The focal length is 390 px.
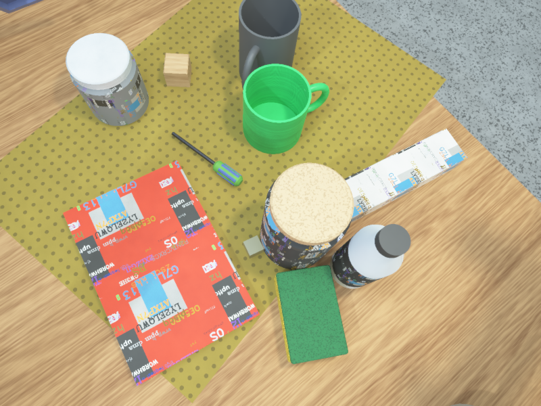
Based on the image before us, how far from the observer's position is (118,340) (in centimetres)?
44.8

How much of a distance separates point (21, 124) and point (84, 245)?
0.673 feet

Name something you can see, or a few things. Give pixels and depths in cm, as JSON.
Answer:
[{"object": "book", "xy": [159, 270], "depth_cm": 47.6}, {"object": "block", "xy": [253, 246], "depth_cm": 48.7}, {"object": "box", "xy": [404, 172], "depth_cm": 51.2}, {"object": "jar", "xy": [107, 78], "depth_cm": 45.9}]

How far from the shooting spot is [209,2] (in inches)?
24.79

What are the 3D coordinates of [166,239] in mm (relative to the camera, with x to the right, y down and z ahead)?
(-130, 45, 489)

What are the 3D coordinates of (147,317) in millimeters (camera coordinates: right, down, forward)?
(-144, 133, 458)

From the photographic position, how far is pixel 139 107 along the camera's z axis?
0.532m

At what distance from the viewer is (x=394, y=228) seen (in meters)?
0.366

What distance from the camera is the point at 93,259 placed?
47.5 cm

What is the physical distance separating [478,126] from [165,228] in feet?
3.946

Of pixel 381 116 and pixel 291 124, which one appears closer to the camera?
pixel 291 124

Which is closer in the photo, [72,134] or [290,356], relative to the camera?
[290,356]

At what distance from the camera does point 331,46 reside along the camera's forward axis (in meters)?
0.619

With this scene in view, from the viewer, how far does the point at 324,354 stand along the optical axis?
43.7cm

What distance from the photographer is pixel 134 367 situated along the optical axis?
1.445ft

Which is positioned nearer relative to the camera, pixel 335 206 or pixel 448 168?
pixel 335 206

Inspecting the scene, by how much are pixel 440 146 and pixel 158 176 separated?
37.9 cm

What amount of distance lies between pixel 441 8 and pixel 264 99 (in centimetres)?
125.6
